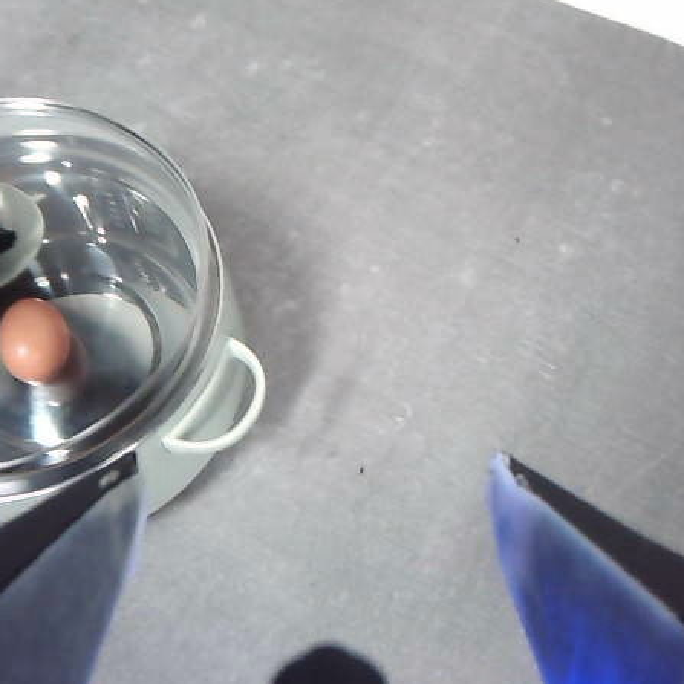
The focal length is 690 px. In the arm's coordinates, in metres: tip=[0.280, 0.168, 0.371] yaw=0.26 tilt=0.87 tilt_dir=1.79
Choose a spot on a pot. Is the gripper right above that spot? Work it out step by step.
Pot: at (218, 416)
Where the gripper would land: (283, 638)
Offset right in the picture ≈ -0.043 m
Offset up in the picture ≈ 0.109 m
Picture right, in the arm's axes = (cos(yaw), sin(yaw)) = (cos(0.26), sin(0.26)) = (0.966, 0.257)
Picture up, in the arm's axes = (-sin(yaw), cos(yaw)) = (-0.257, 0.966)
Move = offset right · picture right + offset up · picture up = -0.043 · (0.966, 0.257) + 0.109 · (-0.257, 0.966) = (-0.070, 0.094) m
Goal = tip + move = (0.280, 0.168) + (-0.070, 0.094) = (0.210, 0.262) m
Length of the move = √((-0.070)² + 0.094²) = 0.117 m
Lined up (within 0.02 m)? 0.117 ≥ 0.02, so no
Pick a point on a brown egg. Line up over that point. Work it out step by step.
Brown egg: at (34, 338)
Where the gripper would land: (283, 638)
Offset right in the picture ≈ -0.160 m
Offset up in the picture ≈ 0.161 m
Picture right, in the arm's axes = (cos(yaw), sin(yaw)) = (cos(0.26), sin(0.26)) = (0.966, 0.257)
Picture up, in the arm's axes = (-sin(yaw), cos(yaw)) = (-0.257, 0.966)
Move = offset right · picture right + offset up · picture up = -0.160 · (0.966, 0.257) + 0.161 · (-0.257, 0.966) = (-0.196, 0.114) m
Goal = tip + move = (0.280, 0.168) + (-0.196, 0.114) = (0.084, 0.282) m
Length of the move = √((-0.196)² + 0.114²) = 0.227 m
Lined up before moving (within 0.02 m)? 0.227 ≥ 0.02, so no
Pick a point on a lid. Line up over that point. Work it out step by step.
Lid: at (130, 225)
Where the gripper would land: (283, 638)
Offset right in the picture ≈ -0.114 m
Offset up in the picture ≈ 0.249 m
Picture right, in the arm's axes = (cos(yaw), sin(yaw)) = (cos(0.26), sin(0.26)) = (0.966, 0.257)
Picture up, in the arm's axes = (-sin(yaw), cos(yaw)) = (-0.257, 0.966)
Move = offset right · picture right + offset up · picture up = -0.114 · (0.966, 0.257) + 0.249 · (-0.257, 0.966) = (-0.174, 0.211) m
Goal = tip + move = (0.280, 0.168) + (-0.174, 0.211) = (0.106, 0.379) m
Length of the move = √((-0.174)² + 0.211²) = 0.273 m
Lined up before moving (within 0.02 m)? 0.273 ≥ 0.02, so no
